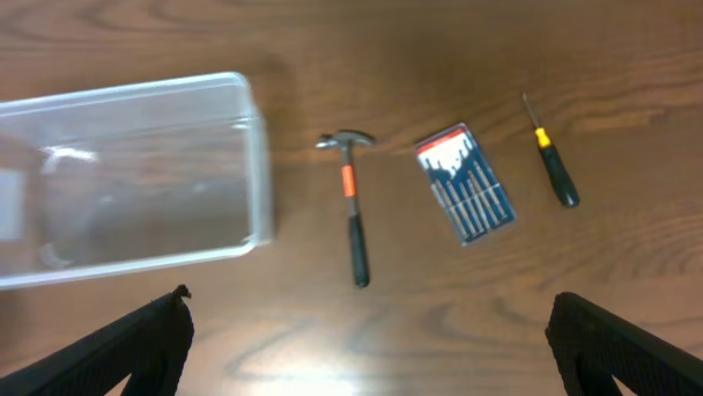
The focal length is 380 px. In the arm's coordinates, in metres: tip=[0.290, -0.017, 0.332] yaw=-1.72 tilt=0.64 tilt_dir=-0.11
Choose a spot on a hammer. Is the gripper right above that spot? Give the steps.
Hammer: at (345, 139)
Going straight down, the gripper lands at: (376, 278)
Error right in the image ≈ -0.039 m
Error up in the image ≈ 0.166 m
Image right, in the arm's axes = (cos(yaw), sin(yaw)) = (cos(-1.72), sin(-1.72)) = (-0.149, -0.989)
Image up, in the arm's axes = (-sin(yaw), cos(yaw)) = (0.989, -0.149)
Move = error right × image right + error up × image up = -0.039 × (-0.149, -0.989) + 0.166 × (0.989, -0.149) = (0.170, 0.014) m
Target = tip + move = (0.290, -0.017) + (0.170, 0.014) = (0.460, -0.003) m
Distance to move = √(0.170² + 0.014²) = 0.171 m
Lined up (within 0.02 m)? 0.171 ≥ 0.02, so no
